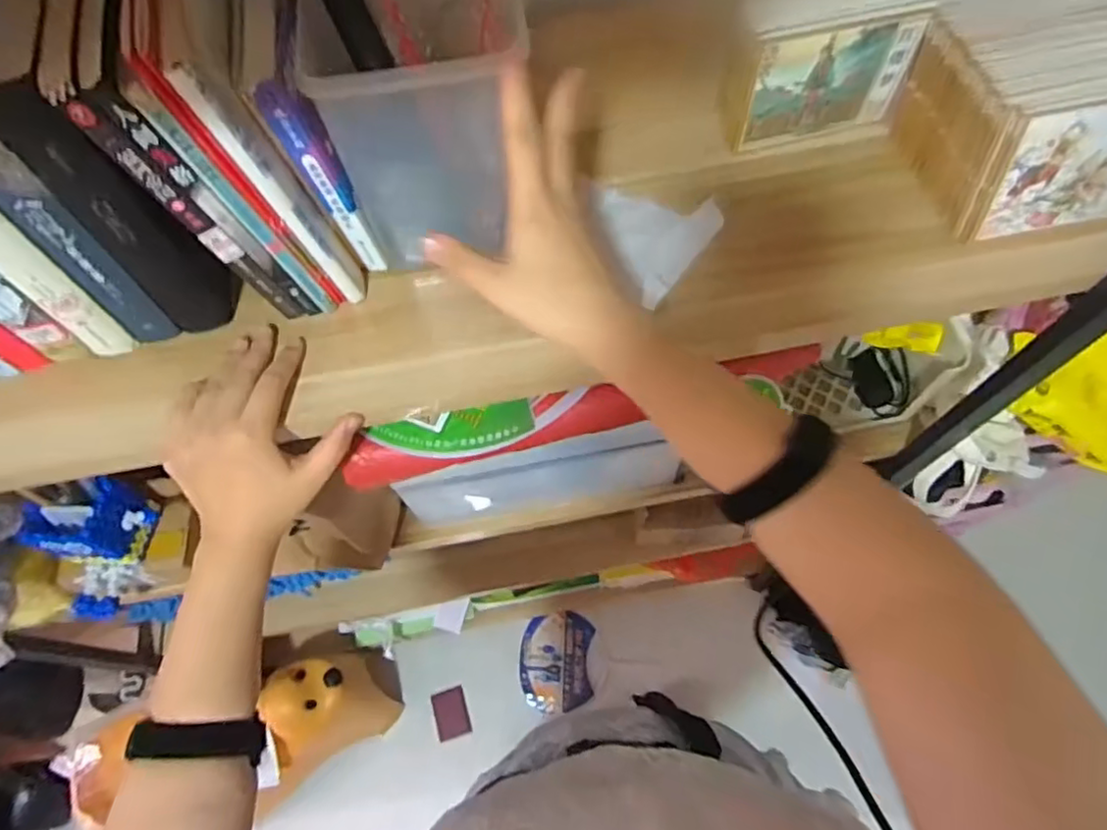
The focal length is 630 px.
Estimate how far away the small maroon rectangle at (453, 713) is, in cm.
148.0
